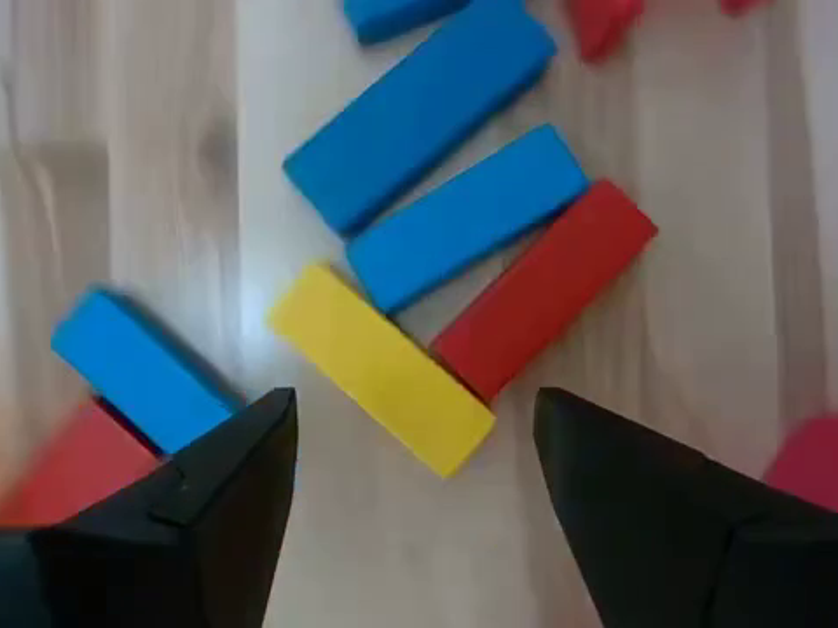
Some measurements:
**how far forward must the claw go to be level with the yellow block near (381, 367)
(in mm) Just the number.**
58

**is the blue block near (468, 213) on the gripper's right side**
yes

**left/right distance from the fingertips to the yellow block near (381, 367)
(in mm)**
5 left

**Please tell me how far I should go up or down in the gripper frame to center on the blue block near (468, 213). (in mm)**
27 up

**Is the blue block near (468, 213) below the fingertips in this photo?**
no

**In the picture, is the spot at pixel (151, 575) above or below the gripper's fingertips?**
below

